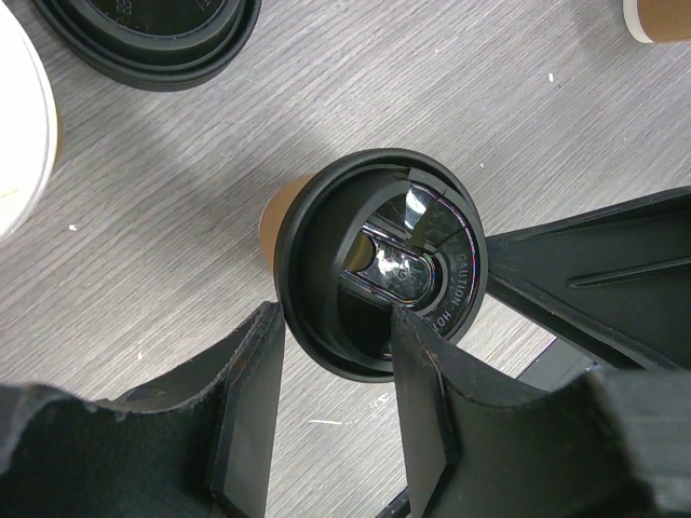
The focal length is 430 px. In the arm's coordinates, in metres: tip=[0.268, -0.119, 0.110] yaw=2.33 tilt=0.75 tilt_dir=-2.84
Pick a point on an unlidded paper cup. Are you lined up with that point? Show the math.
Unlidded paper cup: at (653, 21)
Going straight down, the gripper lands at: (336, 313)
Error right in the picture ≈ 0.269 m
Error up in the picture ≈ 0.151 m
Picture right, in the arm's axes = (cos(yaw), sin(yaw)) = (cos(2.33), sin(2.33)) = (-0.688, 0.725)
Picture up, in the arm's axes = (-sin(yaw), cos(yaw)) = (-0.725, -0.688)
Move = error right × picture right + error up × picture up = 0.269 × (-0.688, 0.725) + 0.151 × (-0.725, -0.688) = (-0.295, 0.091) m
Goal = tip + move = (0.268, -0.119) + (-0.295, 0.091) = (-0.027, -0.028) m
Length of the move = √((-0.295)² + 0.091²) = 0.309 m
Lined up (within 0.02 m)? 0.309 ≥ 0.02, so no
